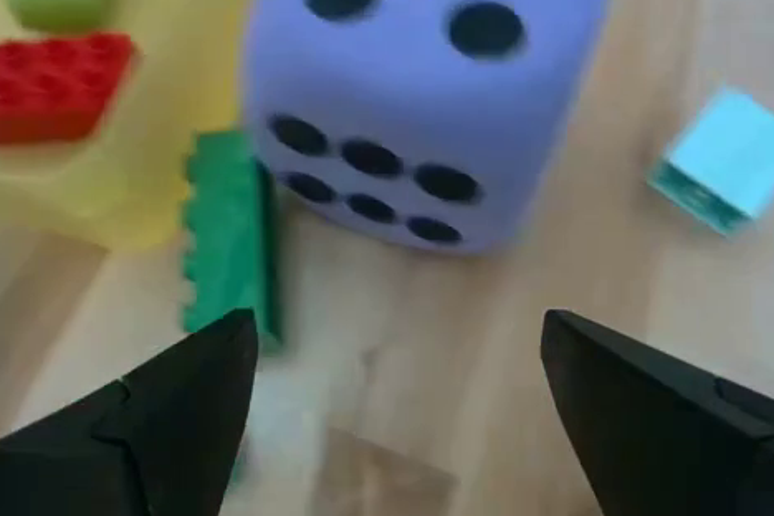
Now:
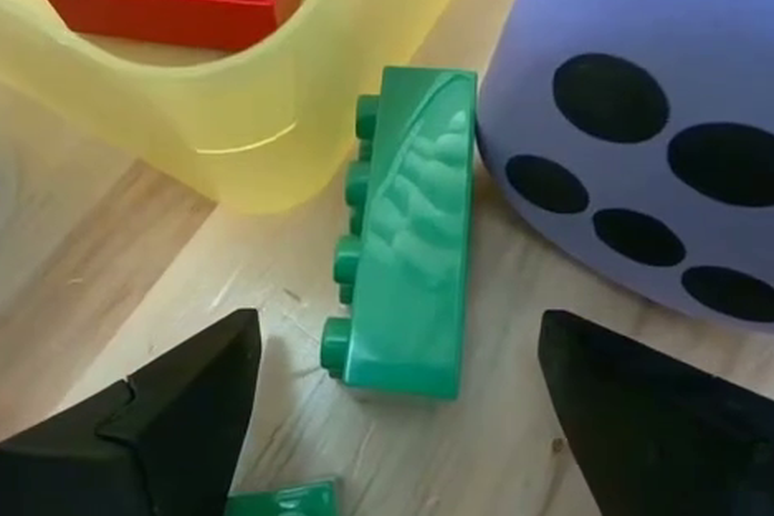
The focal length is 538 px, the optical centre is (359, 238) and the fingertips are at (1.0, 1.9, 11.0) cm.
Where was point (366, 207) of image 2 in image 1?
[201, 230]
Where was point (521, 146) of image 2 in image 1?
[286, 168]
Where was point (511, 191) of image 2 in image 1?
[298, 195]
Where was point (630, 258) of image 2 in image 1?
[379, 222]
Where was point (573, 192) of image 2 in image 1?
[322, 188]
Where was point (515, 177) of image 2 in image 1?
[294, 186]
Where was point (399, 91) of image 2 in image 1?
[210, 149]
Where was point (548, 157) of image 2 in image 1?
[301, 172]
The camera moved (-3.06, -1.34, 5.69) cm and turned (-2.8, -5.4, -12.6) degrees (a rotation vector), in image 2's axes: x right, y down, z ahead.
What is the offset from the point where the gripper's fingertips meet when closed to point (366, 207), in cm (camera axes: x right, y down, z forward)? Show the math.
Same point in image 1: (201, 230)
Lens distortion: small
Corrected for the turn = (201, 230) rotated by (2.8, 5.4, 12.6) degrees = (262, 176)
Shift in x = 262 - 366 = -104 px
Pixels from centre = 262 - 359 = -97 px
Depth = (focal length · move right - pixels from centre · move ahead) / shift = (538 · (-3.06) - (-97) · 5.69) / (-104) = (-1646.28 - (-551.93)) / (-104) = -1094.35 / (-104) = 10.5 cm
Right of the camera = (x - centre x) · depth / focal length = (366 - 359) · 10.5 / 538 = 0.1 cm
Down from the camera = (y - centre y) · depth / focal length = (207 - 238) · 10.5 / 538 = -0.6 cm
From the fingertips = (right, down, depth) - fingertips = (0.1, -0.6, 10.5) - (1.0, 1.9, 11.0) = (-0.9, -2.5, -0.5) cm
Is that point where the fingertips would close? no
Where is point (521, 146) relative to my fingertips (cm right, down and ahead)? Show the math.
Same point in image 1: (286, 168)
Lens distortion: small
Corrected for the turn = (286, 168) rotated by (2.8, 5.4, 12.6) degrees = (356, 133)
Shift in x = 356 - 521 = -165 px
Pixels from centre = 356 - 359 = -3 px
Depth = (focal length · move right - pixels from centre · move ahead) / shift = (538 · (-3.06) - (-3) · 5.69) / (-165) = (-1646.28 - (-17.07)) / (-165) = -1629.21 / (-165) = 9.9 cm
Right of the camera = (x - centre x) · depth / focal length = (521 - 359) · 9.9 / 538 = 3.0 cm
Down from the camera = (y - centre y) · depth / focal length = (146 - 238) · 9.9 / 538 = -1.7 cm
From the fingertips = (right, down, depth) - fingertips = (3.0, -1.7, 9.9) - (1.0, 1.9, 11.0) = (2.0, -3.6, -1.1) cm
Is that point where the fingertips would close? no
